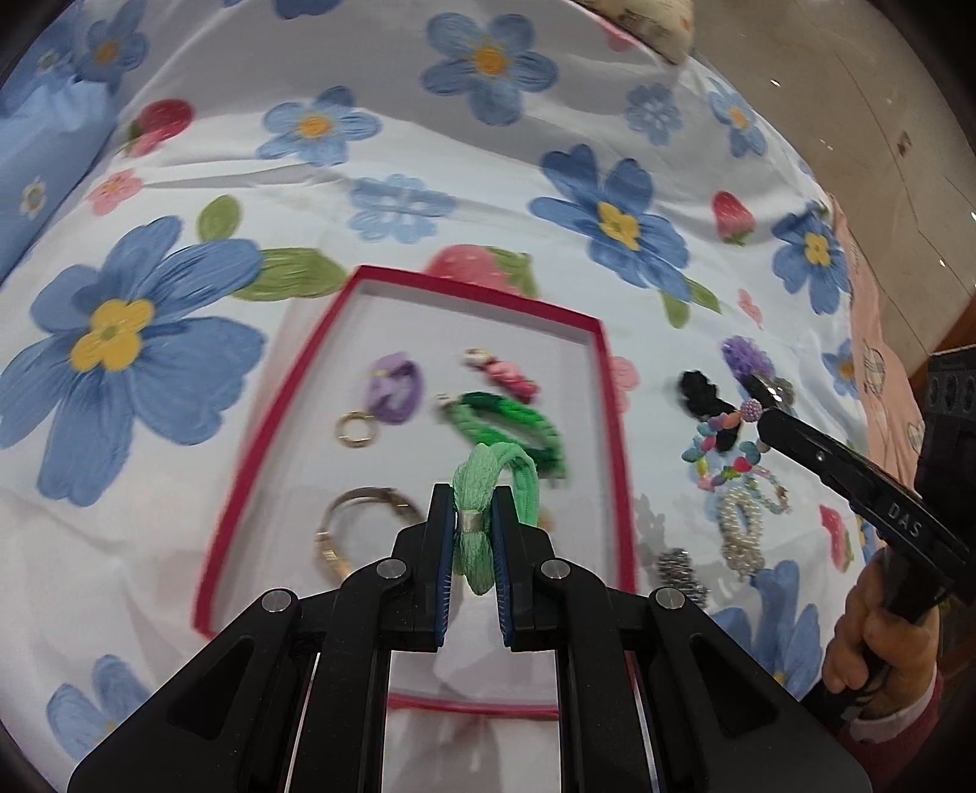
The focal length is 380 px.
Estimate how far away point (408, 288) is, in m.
0.308
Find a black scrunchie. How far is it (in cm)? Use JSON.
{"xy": [699, 392], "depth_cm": 30.6}
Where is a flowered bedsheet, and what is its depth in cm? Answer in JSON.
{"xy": [503, 144], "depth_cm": 41.3}
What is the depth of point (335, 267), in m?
0.306
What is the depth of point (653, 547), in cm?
22.5
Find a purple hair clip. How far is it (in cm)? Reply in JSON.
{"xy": [394, 387], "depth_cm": 24.7}
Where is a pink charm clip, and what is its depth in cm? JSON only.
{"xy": [503, 373], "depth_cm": 27.0}
